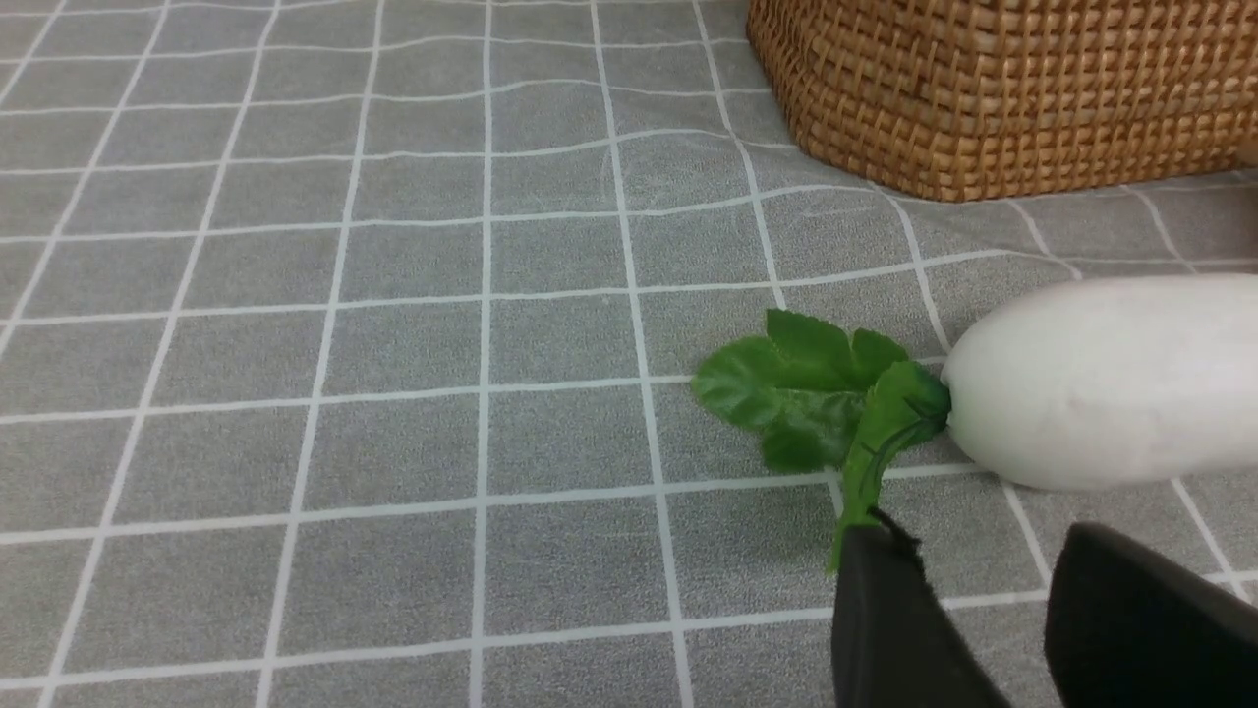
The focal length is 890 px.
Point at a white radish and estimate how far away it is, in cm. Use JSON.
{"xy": [1103, 375], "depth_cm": 21.4}
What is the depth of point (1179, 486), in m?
0.248
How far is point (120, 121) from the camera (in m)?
0.362
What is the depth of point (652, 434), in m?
0.260
